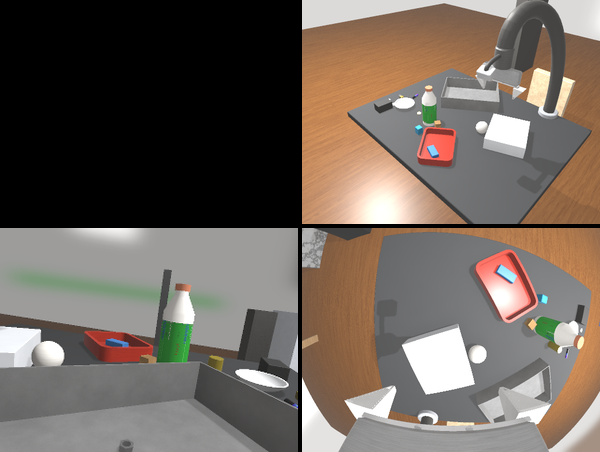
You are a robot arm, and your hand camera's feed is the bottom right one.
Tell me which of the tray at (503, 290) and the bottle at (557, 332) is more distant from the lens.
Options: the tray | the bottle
the tray
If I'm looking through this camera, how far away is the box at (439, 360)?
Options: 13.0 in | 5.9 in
13.0 in
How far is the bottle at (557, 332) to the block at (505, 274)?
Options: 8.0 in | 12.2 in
8.0 in
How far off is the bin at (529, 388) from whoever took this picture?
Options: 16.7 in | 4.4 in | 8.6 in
16.7 in
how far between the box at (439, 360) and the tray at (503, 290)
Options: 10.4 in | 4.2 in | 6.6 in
10.4 in
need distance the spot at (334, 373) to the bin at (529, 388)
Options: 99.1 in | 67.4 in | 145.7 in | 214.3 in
99.1 in
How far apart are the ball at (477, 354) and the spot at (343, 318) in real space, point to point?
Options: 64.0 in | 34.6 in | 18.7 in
64.0 in
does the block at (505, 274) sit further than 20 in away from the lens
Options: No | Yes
No
